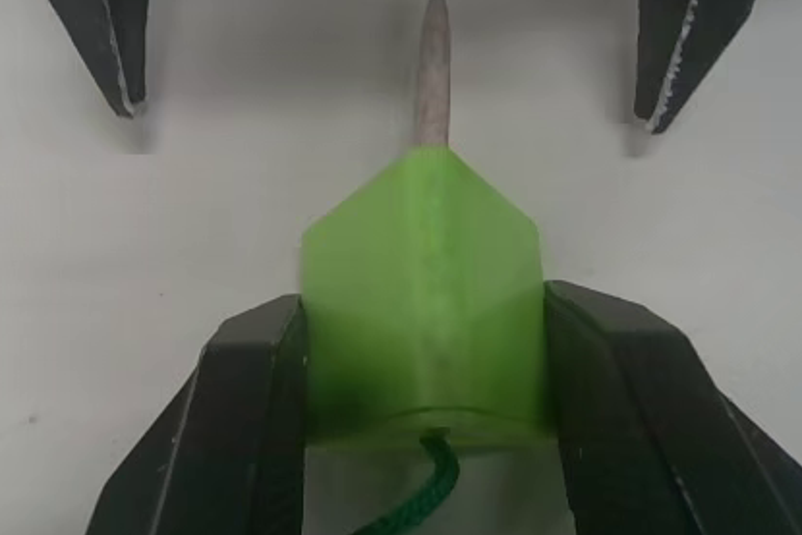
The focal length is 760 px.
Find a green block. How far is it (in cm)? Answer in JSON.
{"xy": [424, 265], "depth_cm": 8.4}
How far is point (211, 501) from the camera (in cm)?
6.1
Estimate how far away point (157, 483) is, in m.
0.063
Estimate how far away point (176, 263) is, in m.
0.107
